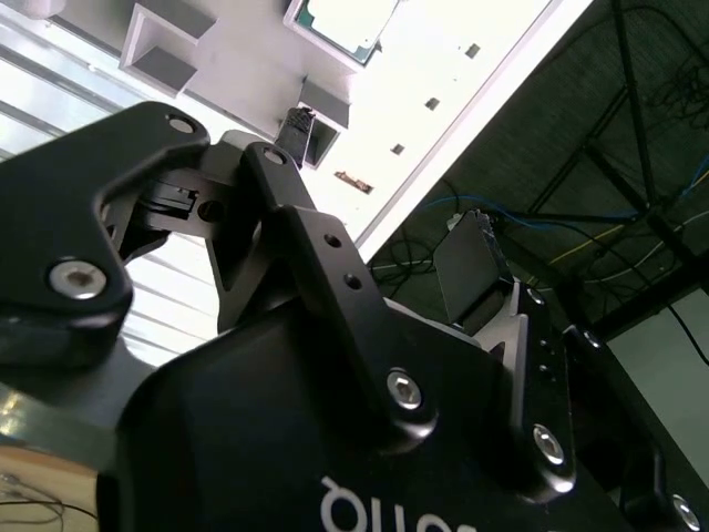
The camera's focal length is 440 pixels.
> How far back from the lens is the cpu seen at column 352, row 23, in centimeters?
24.5
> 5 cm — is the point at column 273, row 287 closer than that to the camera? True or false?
false
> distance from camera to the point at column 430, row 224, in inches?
53.2
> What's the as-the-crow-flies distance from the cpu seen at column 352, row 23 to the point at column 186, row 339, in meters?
0.345
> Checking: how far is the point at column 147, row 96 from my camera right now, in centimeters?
29.3
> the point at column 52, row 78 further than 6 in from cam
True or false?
true
